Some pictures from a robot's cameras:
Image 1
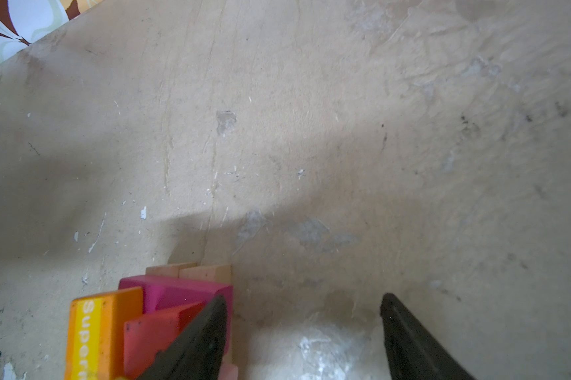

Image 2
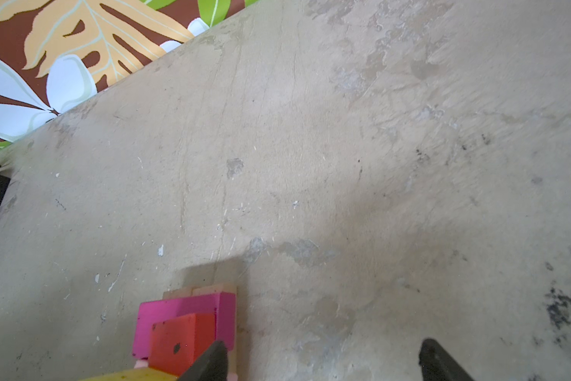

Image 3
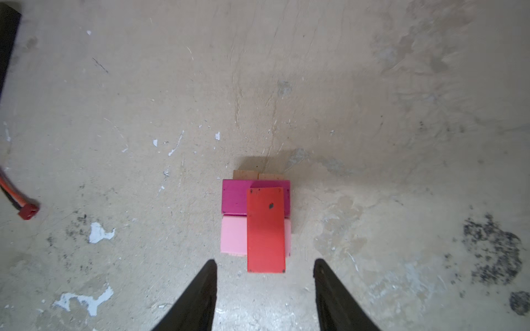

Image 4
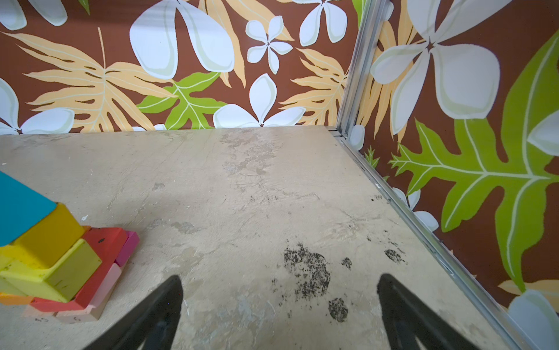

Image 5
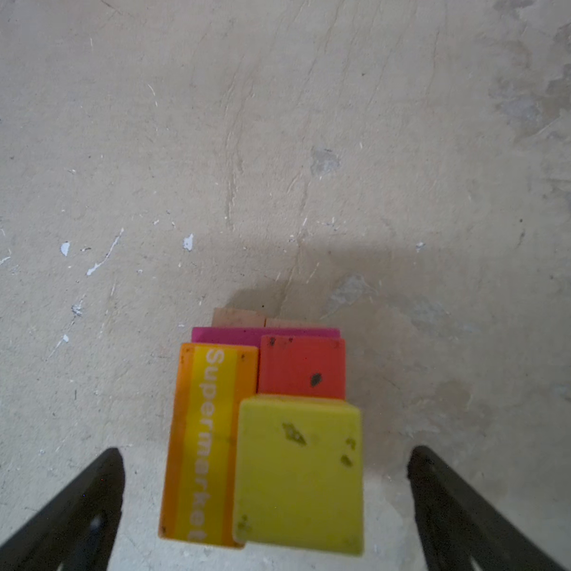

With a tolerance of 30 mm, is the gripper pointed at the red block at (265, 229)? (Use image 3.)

Yes

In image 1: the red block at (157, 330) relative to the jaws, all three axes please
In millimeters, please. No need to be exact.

Left: 56 mm, down: 0 mm, back: 8 mm

